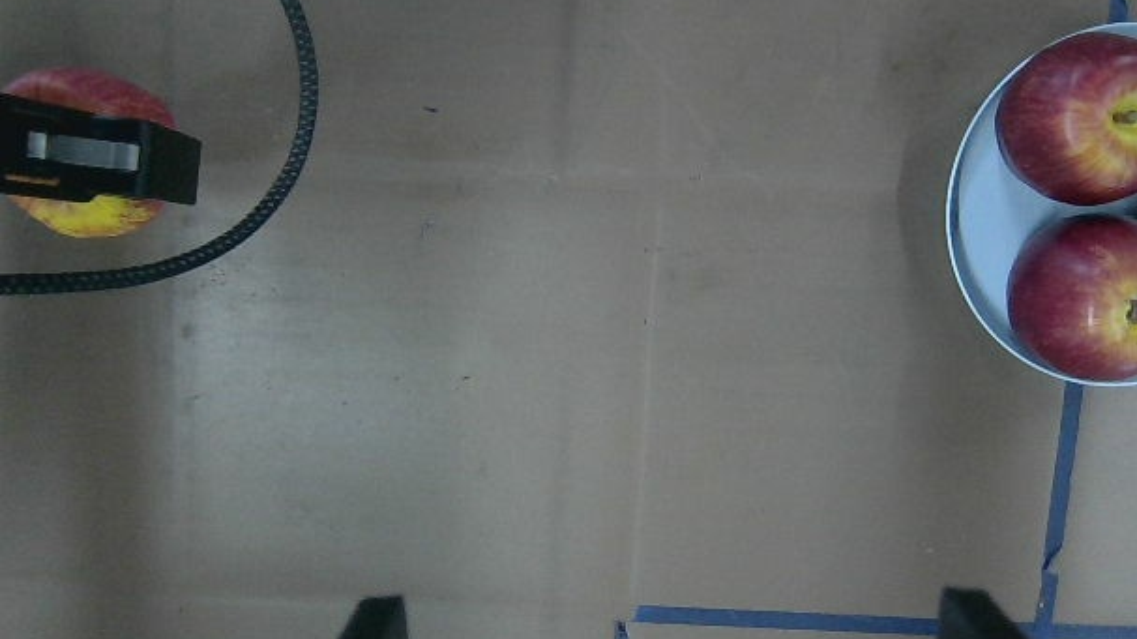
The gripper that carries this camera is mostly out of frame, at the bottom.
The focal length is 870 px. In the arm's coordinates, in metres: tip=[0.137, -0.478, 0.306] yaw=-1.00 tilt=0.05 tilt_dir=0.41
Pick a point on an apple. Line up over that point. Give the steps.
Apple: at (1092, 120)
Spot straight below the gripper: (623, 374)
Offset right in the picture ≈ 0.207 m
Offset up in the picture ≈ 0.118 m
Picture right, in the arm's axes = (cos(yaw), sin(yaw)) = (cos(-1.00), sin(-1.00)) = (0.540, -0.841)
Picture up, in the arm's axes = (-sin(yaw), cos(yaw)) = (0.841, 0.540)
Move = offset right · picture right + offset up · picture up = 0.207 · (0.540, -0.841) + 0.118 · (0.841, 0.540) = (0.211, -0.110) m
Goal = tip + move = (0.137, -0.478) + (0.211, -0.110) = (0.348, -0.588) m
Distance to move = √(0.211² + (-0.110)²) = 0.238 m
Lined up already (within 0.02 m)? 0.238 ≥ 0.02, so no
